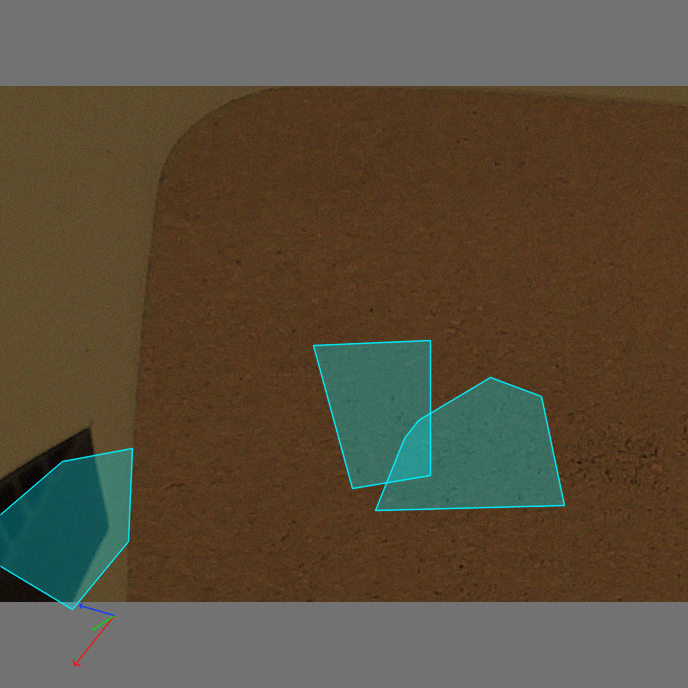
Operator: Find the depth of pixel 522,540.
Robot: 24.4cm or so.
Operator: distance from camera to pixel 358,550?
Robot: The depth is 24.3cm.
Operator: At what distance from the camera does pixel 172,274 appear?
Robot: Estimated at 27.2cm.
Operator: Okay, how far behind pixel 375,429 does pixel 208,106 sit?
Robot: Just about 4.3cm.
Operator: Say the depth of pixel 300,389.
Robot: Looks like 26.0cm.
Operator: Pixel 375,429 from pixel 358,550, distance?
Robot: About 3.2cm apart.
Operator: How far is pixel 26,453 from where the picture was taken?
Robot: Somewhere near 25.4cm.
